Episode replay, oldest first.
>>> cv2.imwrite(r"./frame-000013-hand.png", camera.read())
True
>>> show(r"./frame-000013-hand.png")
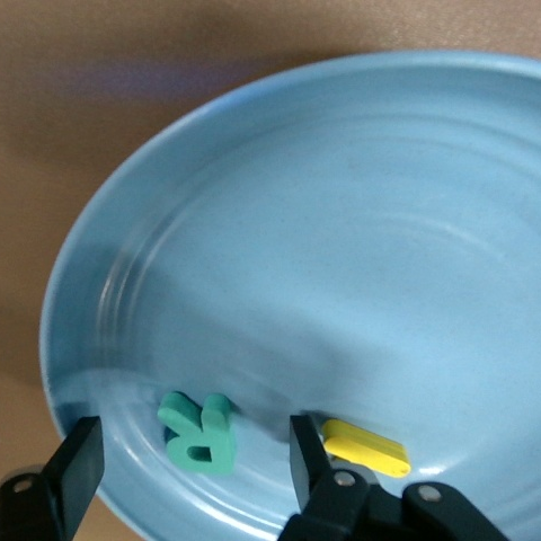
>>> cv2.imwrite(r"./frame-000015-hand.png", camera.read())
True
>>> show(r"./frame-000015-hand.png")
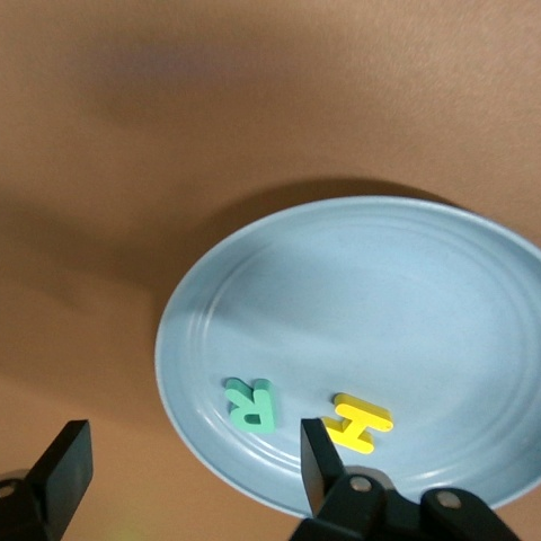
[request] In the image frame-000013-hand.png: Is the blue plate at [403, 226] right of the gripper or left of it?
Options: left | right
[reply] right
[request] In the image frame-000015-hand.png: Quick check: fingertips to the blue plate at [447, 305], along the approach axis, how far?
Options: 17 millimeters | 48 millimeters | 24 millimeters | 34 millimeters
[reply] 34 millimeters
